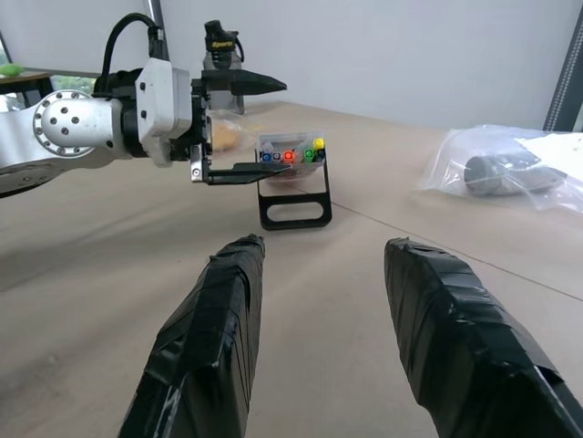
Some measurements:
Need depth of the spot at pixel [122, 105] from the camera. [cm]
about 29.2 centimetres
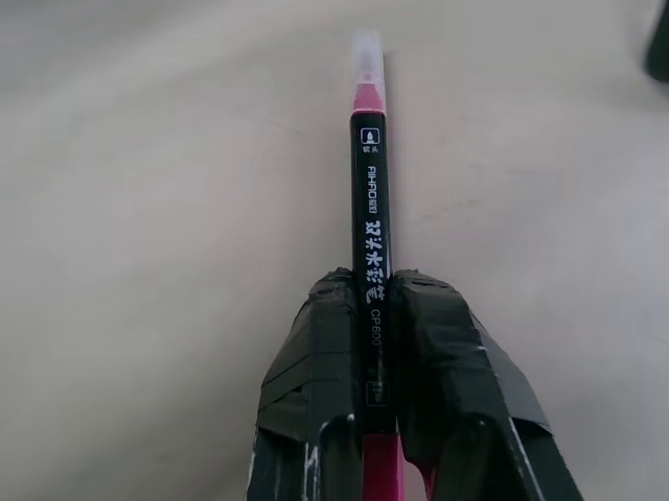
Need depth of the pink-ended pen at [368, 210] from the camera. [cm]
about 9.9 centimetres
